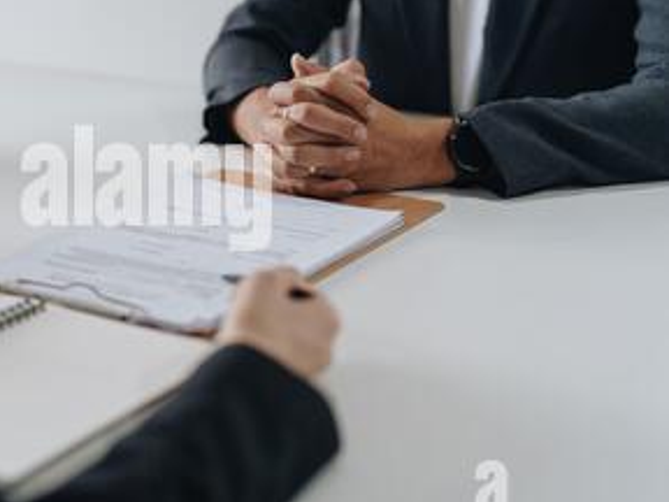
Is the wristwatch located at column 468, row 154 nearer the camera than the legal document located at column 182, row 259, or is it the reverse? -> Going with the legal document.
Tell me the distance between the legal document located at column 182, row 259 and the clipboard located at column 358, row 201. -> I get 0.22 m.
